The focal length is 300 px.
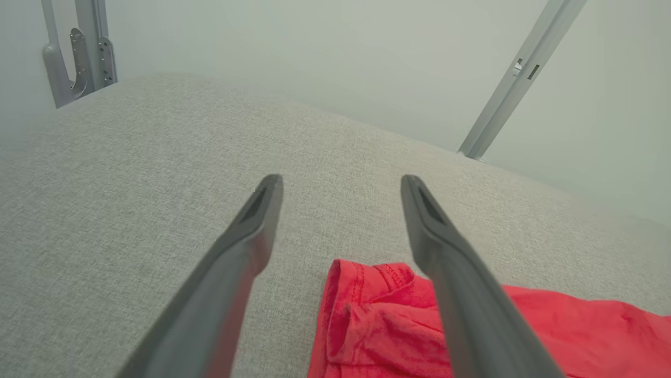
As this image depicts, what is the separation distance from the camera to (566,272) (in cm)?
30.3

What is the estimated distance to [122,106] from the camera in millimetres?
328

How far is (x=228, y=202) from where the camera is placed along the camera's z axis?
0.25 meters

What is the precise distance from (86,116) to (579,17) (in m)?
0.86

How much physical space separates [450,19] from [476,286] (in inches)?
27.22

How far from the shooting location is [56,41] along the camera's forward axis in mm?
606

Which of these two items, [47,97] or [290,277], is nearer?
[290,277]

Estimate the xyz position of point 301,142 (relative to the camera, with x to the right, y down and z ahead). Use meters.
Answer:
(-0.038, -0.055, 0.352)

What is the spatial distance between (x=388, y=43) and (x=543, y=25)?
12.69 inches

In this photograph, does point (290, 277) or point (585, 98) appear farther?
point (585, 98)

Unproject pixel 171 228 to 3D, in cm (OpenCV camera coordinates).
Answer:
(-12.1, 2.9, 22.2)

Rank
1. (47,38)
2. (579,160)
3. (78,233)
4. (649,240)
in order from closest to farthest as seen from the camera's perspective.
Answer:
(78,233) → (649,240) → (47,38) → (579,160)

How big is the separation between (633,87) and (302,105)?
76.6 centimetres

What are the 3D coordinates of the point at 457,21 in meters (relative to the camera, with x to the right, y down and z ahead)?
(0.262, -0.357, 0.603)

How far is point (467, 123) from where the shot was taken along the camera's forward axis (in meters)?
0.74

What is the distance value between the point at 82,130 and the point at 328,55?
0.53 m

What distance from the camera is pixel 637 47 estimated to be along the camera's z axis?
23.30 inches

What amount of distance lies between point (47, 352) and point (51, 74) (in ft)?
2.45

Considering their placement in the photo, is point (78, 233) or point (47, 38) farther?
point (47, 38)

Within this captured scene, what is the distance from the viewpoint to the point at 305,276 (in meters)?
0.22

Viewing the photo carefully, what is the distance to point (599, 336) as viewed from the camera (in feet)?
0.77

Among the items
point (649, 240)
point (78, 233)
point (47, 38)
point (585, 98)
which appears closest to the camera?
point (78, 233)

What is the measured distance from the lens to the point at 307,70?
703 millimetres
